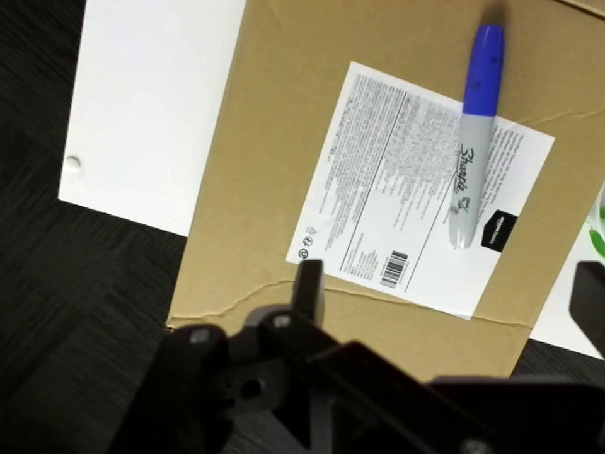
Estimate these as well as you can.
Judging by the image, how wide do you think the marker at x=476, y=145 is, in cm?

1.9 cm wide.

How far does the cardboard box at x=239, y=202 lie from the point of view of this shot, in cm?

Estimated at 30.5 cm.

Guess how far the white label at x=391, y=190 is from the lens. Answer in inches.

12.0 in or so.

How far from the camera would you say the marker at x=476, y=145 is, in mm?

About 280 mm.

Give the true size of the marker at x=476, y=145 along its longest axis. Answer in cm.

I'd guess 13.6 cm.

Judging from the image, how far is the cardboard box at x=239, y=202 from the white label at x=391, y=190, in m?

They're about 0.100 m apart.

